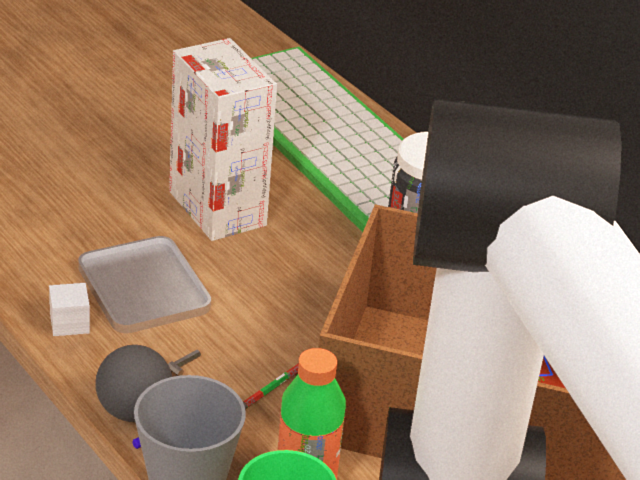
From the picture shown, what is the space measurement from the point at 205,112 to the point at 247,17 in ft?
1.550

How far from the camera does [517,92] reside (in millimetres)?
1840

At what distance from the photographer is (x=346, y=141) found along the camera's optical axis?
1746mm

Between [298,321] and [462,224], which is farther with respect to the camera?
[298,321]

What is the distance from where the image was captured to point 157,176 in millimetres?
1688

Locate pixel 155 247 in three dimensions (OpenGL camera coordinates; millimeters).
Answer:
(-164, -7, -1583)

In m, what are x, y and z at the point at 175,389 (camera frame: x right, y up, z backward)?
(-0.120, -0.125, -1.323)

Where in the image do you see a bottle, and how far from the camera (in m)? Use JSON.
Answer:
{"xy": [314, 409], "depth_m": 1.257}

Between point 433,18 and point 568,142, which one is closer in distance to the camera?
point 568,142

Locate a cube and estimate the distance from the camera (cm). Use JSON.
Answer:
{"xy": [69, 309], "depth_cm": 145.3}

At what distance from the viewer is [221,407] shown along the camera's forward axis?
132.4 cm

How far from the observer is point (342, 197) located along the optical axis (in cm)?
166.0

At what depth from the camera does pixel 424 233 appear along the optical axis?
954 mm

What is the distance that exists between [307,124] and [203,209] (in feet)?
0.708

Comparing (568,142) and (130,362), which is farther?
(130,362)

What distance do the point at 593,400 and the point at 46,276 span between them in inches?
30.30

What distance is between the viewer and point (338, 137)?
1.746m

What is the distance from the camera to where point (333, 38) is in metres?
2.110

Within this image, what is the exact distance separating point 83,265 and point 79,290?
7.2cm
